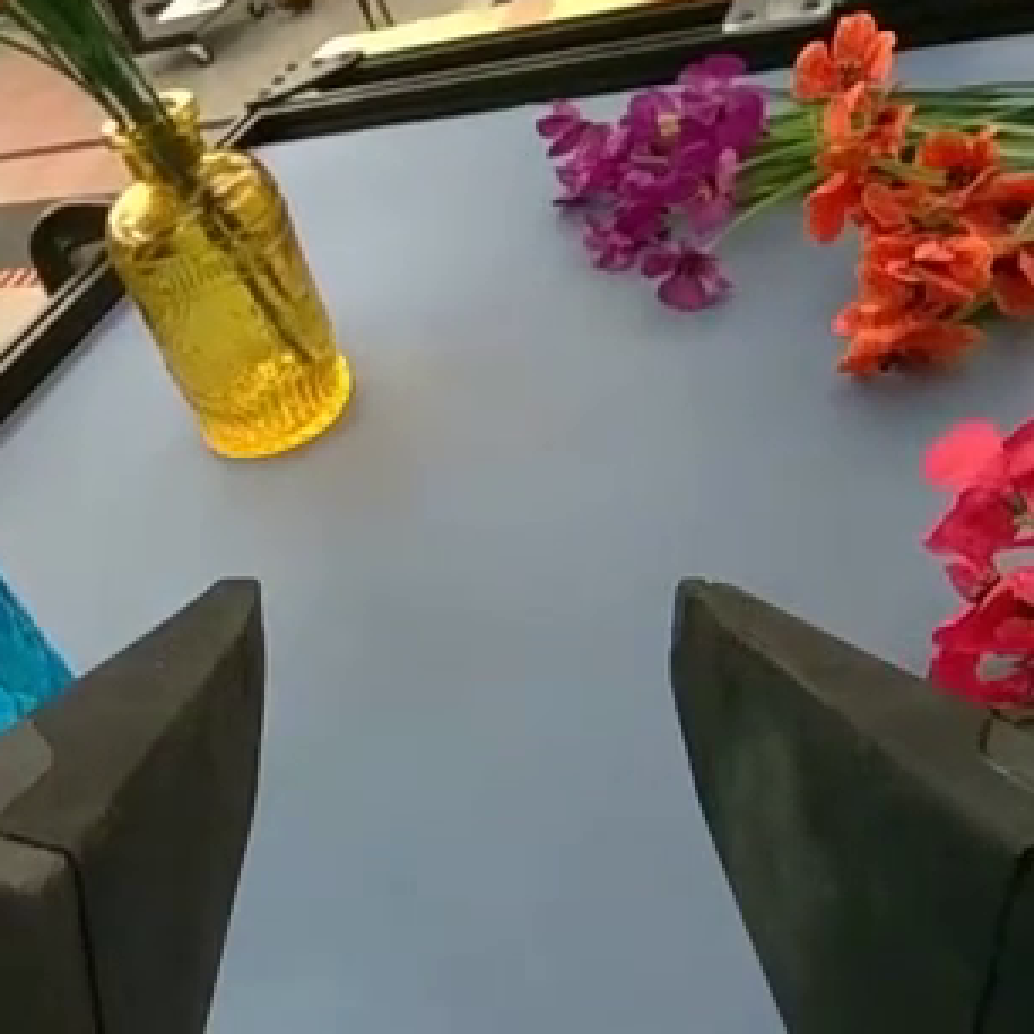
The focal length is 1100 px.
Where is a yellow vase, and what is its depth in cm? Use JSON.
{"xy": [201, 235], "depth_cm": 36.9}
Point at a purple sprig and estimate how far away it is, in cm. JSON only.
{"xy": [645, 167], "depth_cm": 44.1}
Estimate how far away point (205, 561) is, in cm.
37.4
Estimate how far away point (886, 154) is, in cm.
35.2
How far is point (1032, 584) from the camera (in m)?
0.21
